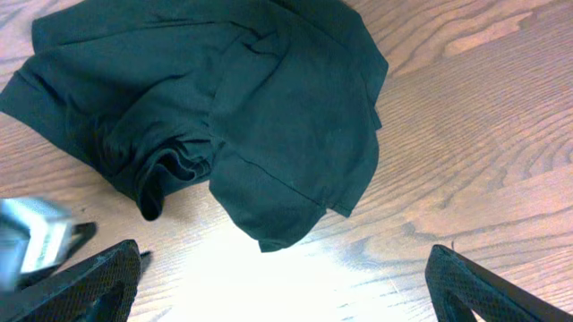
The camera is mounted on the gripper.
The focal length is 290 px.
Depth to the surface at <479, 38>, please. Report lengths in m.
0.37 metres.

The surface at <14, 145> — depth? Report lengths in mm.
404 millimetres.

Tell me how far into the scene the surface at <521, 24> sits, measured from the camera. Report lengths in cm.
37 centimetres.

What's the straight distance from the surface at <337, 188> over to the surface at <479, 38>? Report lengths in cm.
27 centimetres.

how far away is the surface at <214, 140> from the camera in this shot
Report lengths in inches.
14 inches.

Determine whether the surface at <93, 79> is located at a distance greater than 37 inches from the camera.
No.

